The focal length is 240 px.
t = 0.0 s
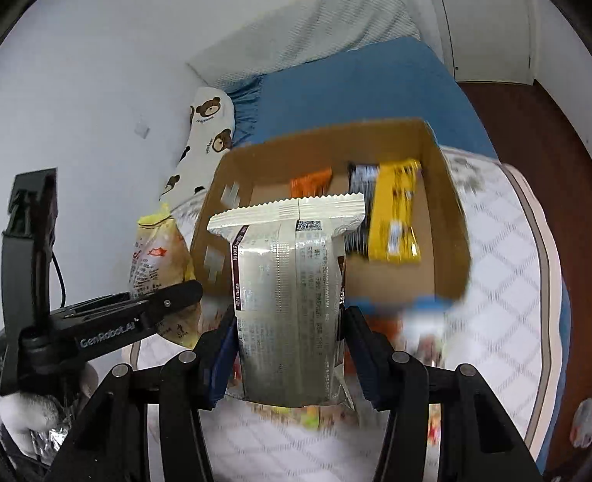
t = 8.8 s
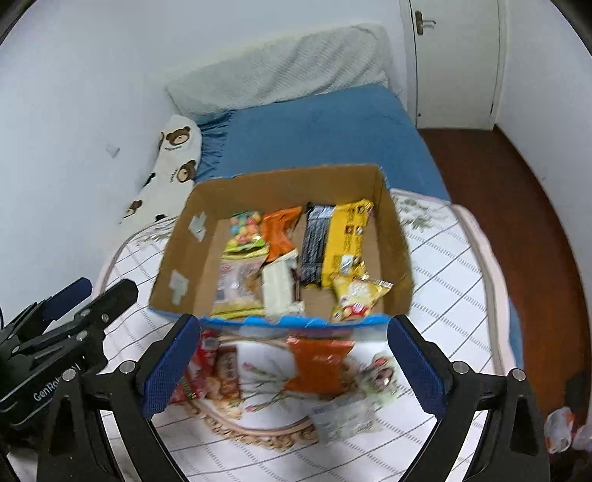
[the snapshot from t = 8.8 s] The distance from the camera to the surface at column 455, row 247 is 14in.
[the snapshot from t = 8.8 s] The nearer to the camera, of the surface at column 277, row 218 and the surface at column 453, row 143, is the surface at column 277, row 218.
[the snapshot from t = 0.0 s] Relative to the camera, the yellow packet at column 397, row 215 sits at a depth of 11in.
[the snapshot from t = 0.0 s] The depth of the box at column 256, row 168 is 16in.
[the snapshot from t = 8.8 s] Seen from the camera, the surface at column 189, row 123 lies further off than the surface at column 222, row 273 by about 37in.
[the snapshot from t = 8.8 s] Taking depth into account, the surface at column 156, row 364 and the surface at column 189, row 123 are 63in apart.
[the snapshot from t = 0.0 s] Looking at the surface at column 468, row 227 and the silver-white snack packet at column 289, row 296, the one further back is the surface at column 468, row 227.
